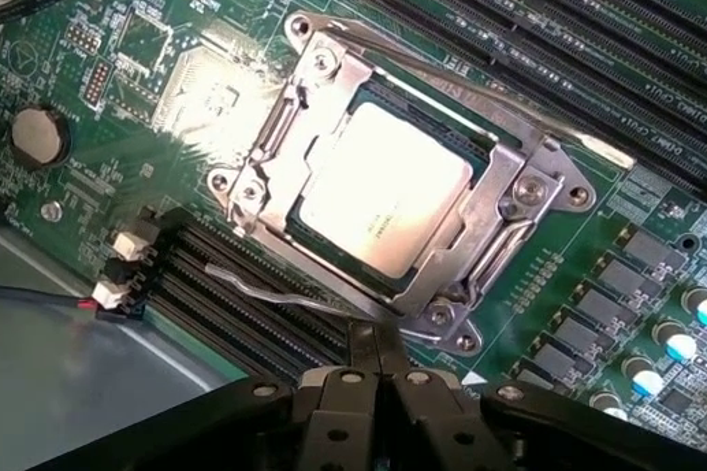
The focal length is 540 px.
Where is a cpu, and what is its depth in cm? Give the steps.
Position in the image: (379, 193)
Edge pixels: (347, 251), (423, 132)
Apparent span = √((423 − 347)² + (251 − 132)²) = 141 px
Actual span ≈ 4.2 cm
Depth = focal length × actual span ÷ apparent span = 540 × 4.2 ÷ 141 = 16.1 cm
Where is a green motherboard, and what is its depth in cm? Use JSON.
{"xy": [140, 43], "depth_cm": 17.6}
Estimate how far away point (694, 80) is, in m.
0.136
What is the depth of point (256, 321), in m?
0.185
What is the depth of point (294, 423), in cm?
10.4
